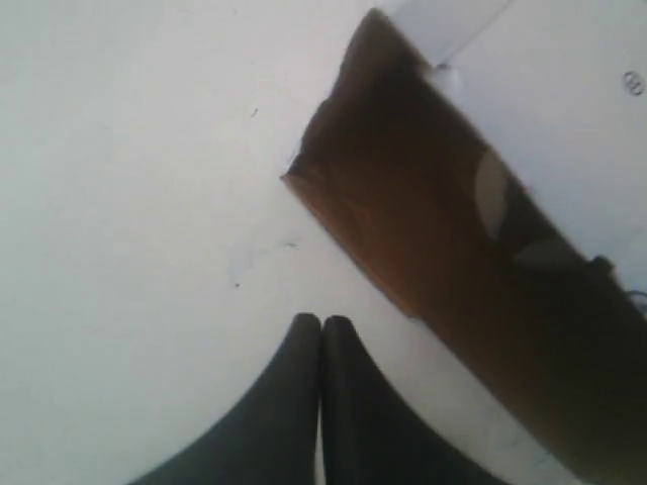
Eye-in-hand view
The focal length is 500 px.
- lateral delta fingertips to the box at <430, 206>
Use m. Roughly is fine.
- Right: 0.06 m.
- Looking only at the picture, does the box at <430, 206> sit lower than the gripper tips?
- No.
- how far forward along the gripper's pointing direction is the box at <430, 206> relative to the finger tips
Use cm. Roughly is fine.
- 16 cm.
